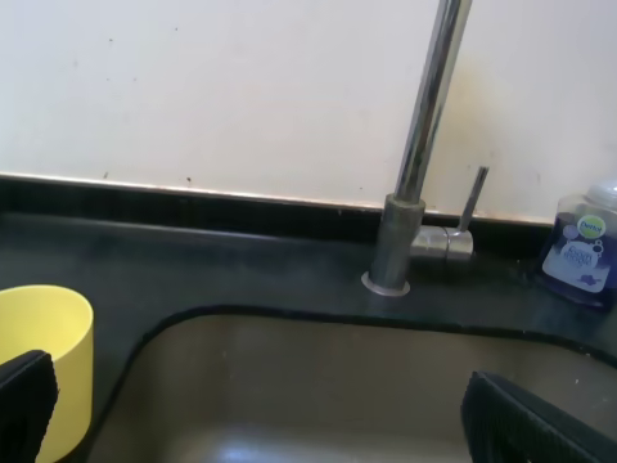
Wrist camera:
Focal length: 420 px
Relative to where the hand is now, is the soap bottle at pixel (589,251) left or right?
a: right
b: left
a
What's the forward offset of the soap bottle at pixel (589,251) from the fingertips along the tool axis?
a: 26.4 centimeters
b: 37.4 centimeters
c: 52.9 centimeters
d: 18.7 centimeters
a
